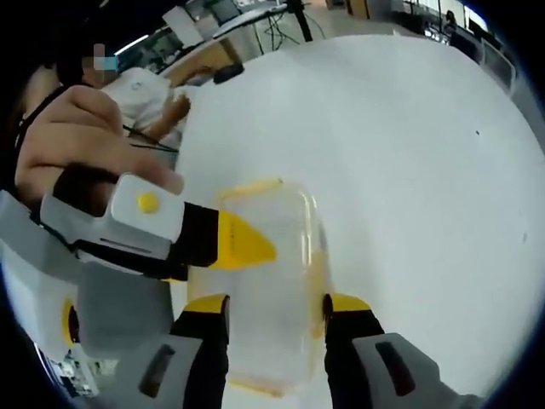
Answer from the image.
What's the camera's distance to the spot at (236,80)? 0.394 m
Is the spot at (351,236) farther from the camera than the spot at (234,95), or is it the other way around? the spot at (234,95)
The spot at (269,175) or the spot at (336,184), which one's closer? the spot at (336,184)
If I'm looking through this camera, how far away is the spot at (305,180)? 0.223 m
Is the gap between the camera and the spot at (283,152) smaller than 0.3 m? yes
